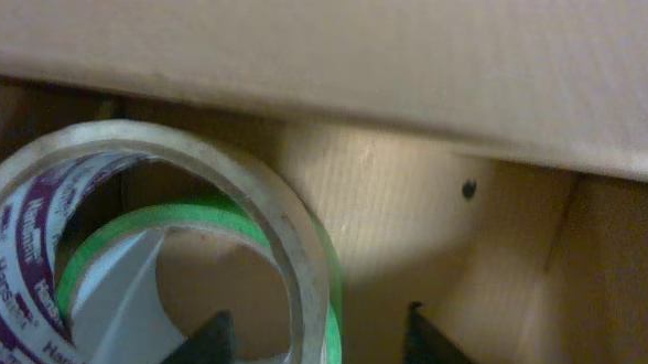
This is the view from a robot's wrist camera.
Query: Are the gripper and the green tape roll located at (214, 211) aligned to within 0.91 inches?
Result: Nope
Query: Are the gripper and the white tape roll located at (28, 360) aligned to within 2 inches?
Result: Nope
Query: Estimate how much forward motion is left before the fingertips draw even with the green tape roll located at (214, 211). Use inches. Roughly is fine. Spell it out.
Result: One inch
